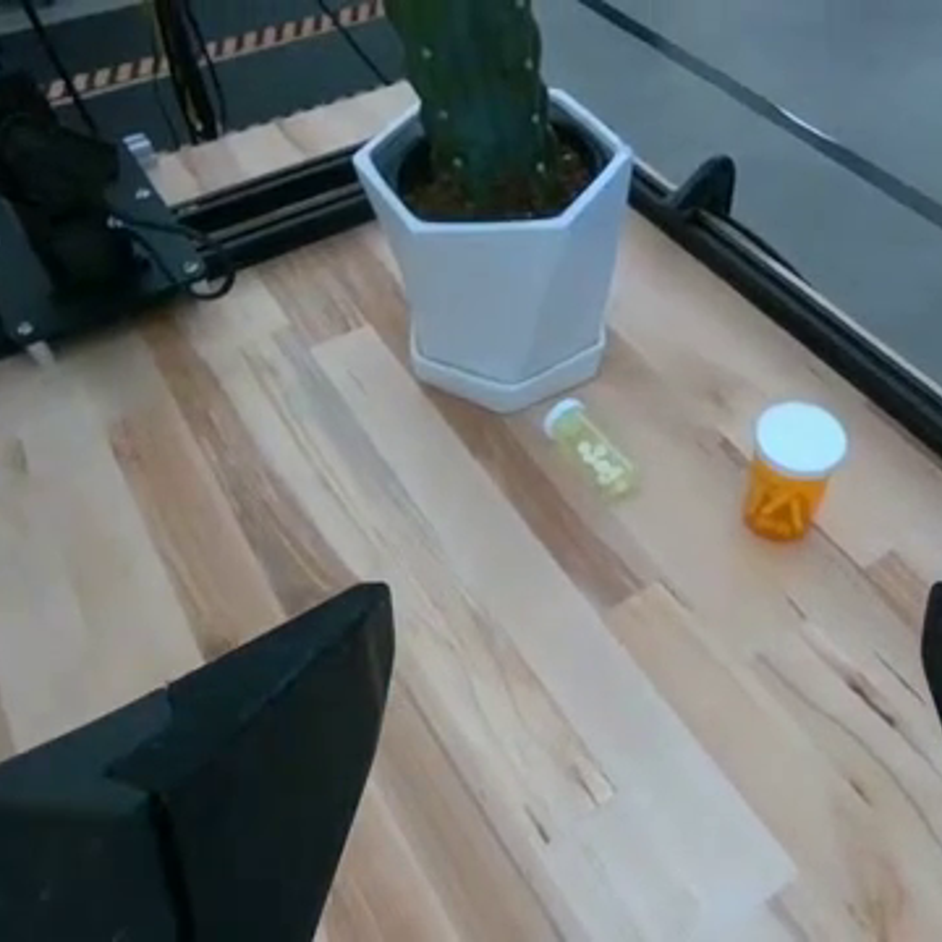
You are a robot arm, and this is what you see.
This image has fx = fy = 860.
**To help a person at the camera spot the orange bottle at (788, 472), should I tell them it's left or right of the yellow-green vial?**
right

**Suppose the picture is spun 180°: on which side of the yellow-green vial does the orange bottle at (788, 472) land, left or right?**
left

